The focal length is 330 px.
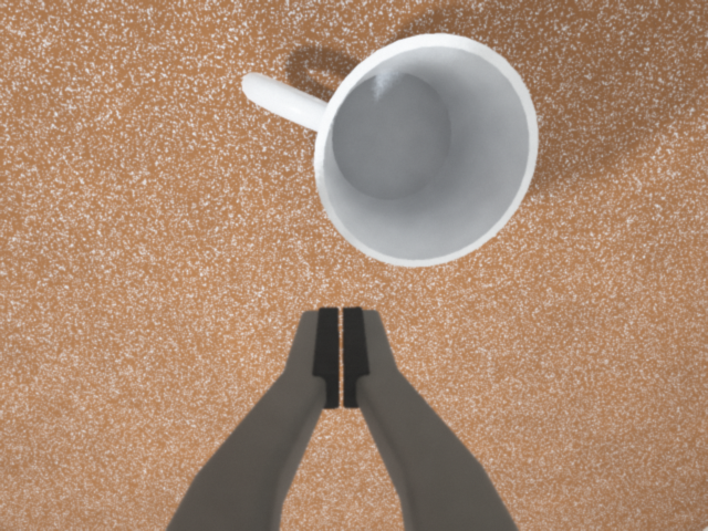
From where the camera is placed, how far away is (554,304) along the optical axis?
0.257 meters

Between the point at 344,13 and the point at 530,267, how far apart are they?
0.203m

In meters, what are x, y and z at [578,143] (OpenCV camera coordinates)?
(0.140, -0.076, 0.204)

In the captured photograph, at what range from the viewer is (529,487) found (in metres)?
0.366

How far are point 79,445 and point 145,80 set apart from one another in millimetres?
342

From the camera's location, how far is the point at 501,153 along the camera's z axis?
13.3 cm

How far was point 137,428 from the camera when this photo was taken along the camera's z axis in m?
0.308

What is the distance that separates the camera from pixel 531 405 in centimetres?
30.8

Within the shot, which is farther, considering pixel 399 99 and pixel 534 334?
pixel 534 334

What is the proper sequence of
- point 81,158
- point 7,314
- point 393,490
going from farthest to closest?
point 393,490 > point 7,314 > point 81,158

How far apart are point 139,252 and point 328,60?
7.00 inches

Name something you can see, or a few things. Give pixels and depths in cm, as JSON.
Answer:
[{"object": "mug", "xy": [417, 147], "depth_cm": 19.9}]

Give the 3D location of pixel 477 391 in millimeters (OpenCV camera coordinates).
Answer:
(112, 114, 297)

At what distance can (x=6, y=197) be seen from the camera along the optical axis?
0.209 metres

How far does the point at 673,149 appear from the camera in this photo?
20.7 centimetres

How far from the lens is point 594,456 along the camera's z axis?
1.130ft

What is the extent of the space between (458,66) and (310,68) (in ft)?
0.309

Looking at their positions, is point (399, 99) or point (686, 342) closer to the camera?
point (399, 99)
